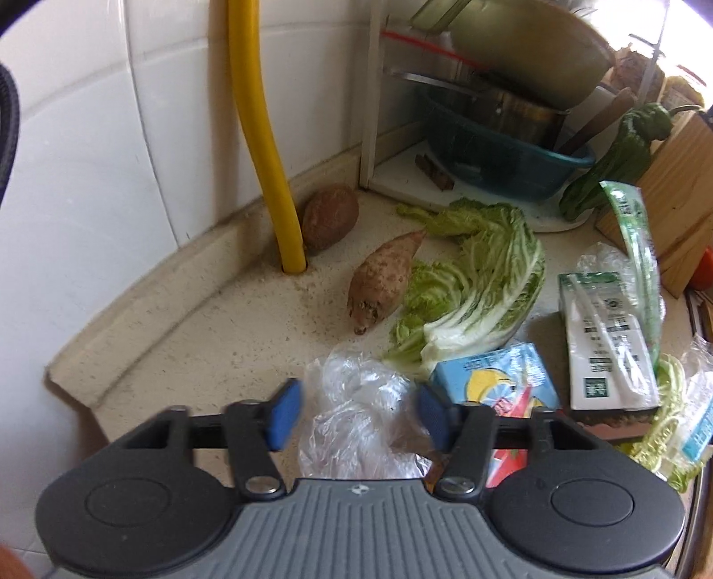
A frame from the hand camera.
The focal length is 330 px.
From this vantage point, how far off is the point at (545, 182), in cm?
That's 29.0 cm.
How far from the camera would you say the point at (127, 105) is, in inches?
4.4 in from the camera.
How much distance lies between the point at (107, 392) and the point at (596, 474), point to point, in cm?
Straight line: 24.9 cm.
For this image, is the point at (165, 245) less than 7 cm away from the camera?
no
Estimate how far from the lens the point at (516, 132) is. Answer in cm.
28.9 cm from the camera.
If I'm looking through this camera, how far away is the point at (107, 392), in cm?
Estimated at 16.9 cm.
